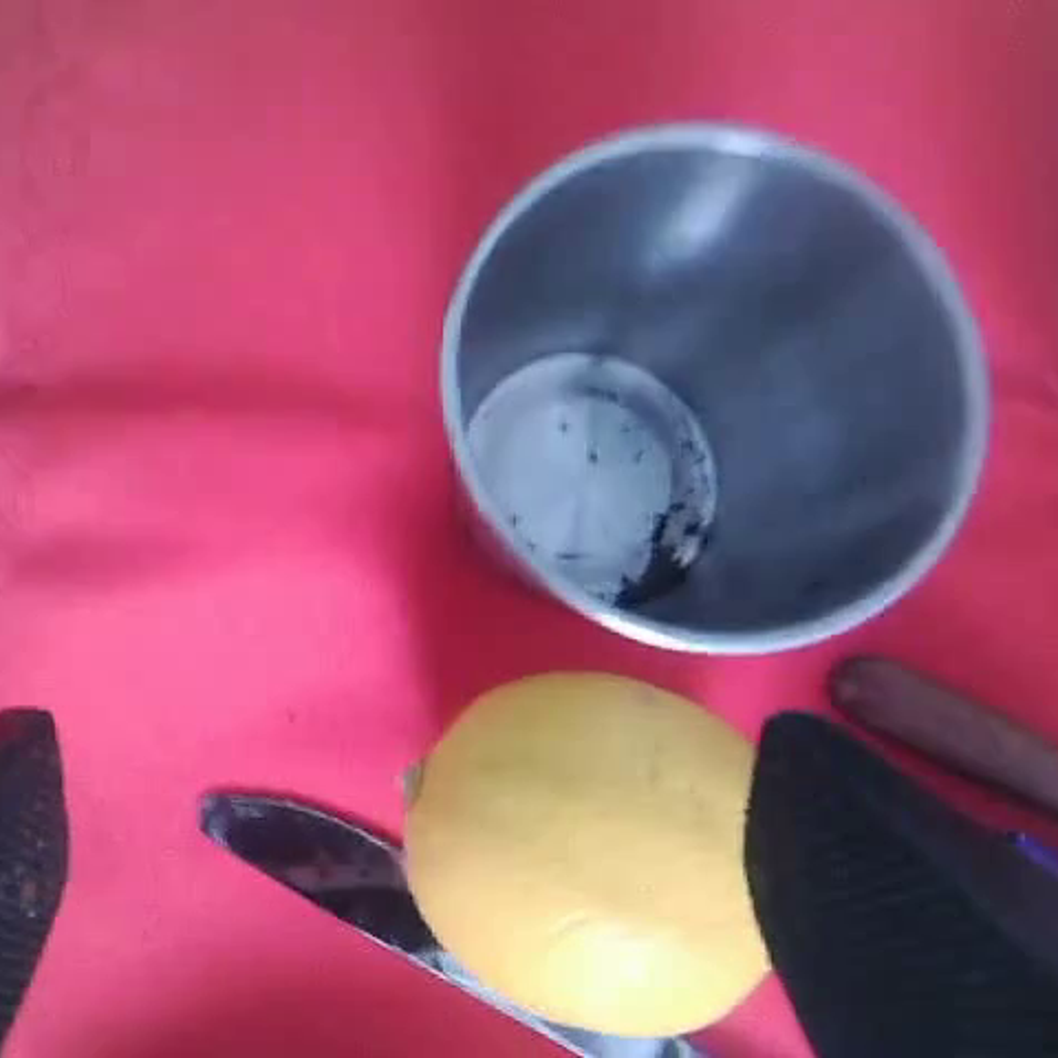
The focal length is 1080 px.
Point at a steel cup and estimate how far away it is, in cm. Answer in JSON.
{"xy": [717, 375], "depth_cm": 21.7}
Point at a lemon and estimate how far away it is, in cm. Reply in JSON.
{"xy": [585, 849], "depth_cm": 16.5}
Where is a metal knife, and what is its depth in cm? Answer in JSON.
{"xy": [309, 849], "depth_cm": 20.9}
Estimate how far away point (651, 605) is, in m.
0.222
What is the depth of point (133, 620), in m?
0.214
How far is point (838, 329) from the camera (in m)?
0.177
